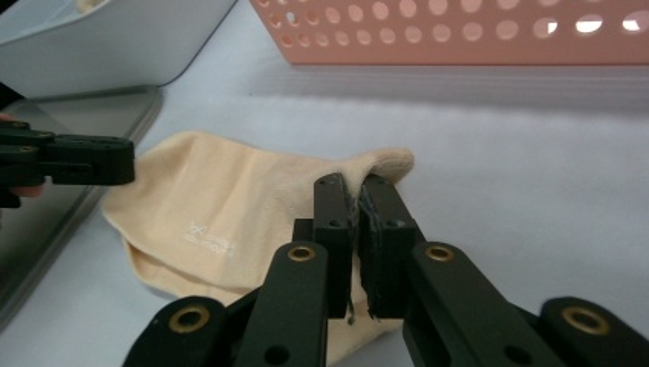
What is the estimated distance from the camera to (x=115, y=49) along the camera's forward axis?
0.916 ft

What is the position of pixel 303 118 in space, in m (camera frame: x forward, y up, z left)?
(0.208, 0.041, 0.012)

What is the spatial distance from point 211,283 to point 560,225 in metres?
0.150

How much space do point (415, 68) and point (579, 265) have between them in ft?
0.432

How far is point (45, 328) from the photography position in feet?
0.623

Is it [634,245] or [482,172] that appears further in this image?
[482,172]

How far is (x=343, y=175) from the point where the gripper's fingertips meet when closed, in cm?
1.0

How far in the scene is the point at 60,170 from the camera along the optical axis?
6.98 inches

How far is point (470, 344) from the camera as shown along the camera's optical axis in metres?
0.048

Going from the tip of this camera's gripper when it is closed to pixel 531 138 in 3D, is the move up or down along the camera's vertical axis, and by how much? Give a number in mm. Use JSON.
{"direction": "up", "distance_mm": 26}

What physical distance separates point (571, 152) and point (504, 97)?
0.137ft

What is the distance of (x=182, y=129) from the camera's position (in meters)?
0.257

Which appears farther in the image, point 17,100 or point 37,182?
point 17,100

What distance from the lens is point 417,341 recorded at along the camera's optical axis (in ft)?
0.228

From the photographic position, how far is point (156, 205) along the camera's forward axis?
0.201 metres

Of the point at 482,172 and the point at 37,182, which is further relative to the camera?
the point at 37,182

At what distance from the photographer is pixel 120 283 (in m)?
0.188

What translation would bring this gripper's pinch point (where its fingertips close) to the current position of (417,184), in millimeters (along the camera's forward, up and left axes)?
(39, 6, -34)

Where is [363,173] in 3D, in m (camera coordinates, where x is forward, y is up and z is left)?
(0.113, 0.003, -0.014)

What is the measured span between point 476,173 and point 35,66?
42.5 centimetres

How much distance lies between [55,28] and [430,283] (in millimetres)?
351

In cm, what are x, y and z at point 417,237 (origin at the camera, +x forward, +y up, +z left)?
(7.7, -1.3, -2.2)

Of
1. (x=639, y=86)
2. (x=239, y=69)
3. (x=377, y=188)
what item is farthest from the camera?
(x=239, y=69)

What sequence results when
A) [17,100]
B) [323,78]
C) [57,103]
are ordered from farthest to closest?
[17,100]
[57,103]
[323,78]

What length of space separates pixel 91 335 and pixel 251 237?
4.06 inches

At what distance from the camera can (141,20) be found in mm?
269

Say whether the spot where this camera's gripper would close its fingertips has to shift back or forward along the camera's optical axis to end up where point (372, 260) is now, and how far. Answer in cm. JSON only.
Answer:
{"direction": "back", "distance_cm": 3.4}
